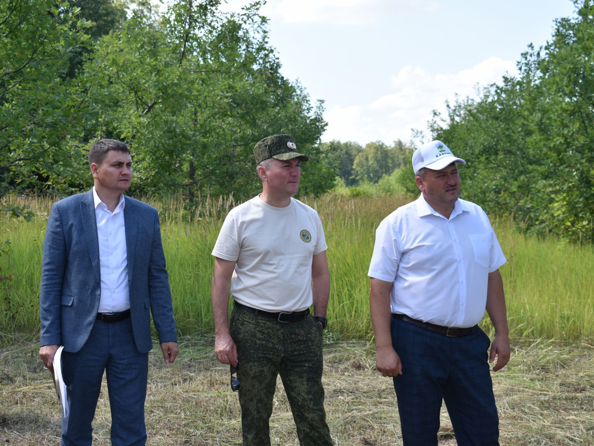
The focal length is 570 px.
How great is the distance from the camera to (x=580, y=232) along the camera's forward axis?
9724mm

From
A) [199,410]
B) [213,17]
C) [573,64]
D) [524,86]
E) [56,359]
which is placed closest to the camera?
[56,359]

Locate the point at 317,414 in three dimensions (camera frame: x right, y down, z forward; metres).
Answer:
(0.11, 1.03, 3.04)

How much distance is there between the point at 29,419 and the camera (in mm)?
4228

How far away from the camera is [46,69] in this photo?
5.92m

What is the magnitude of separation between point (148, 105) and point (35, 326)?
6.14m

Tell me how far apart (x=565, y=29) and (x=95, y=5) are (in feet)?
67.6

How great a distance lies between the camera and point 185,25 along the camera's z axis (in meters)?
11.6

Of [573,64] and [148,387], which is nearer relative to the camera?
[148,387]

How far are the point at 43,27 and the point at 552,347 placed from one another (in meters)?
6.26

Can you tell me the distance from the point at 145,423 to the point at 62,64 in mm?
4013

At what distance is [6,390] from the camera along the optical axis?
15.6ft

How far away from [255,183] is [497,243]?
976 centimetres

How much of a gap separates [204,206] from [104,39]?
3732mm

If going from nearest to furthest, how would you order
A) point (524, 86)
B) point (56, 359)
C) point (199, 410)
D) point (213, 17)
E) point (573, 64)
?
point (56, 359)
point (199, 410)
point (573, 64)
point (213, 17)
point (524, 86)

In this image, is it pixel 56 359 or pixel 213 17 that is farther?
pixel 213 17

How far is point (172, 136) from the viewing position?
10.7 meters

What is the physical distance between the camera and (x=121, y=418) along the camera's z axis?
2850 millimetres

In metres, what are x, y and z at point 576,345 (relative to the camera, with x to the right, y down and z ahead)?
(2.95, 1.29, 6.00)

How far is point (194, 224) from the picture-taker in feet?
25.6

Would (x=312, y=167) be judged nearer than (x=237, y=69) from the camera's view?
No

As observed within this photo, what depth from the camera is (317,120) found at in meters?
17.9

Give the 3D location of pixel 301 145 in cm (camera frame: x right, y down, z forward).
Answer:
(13, -216, 1572)
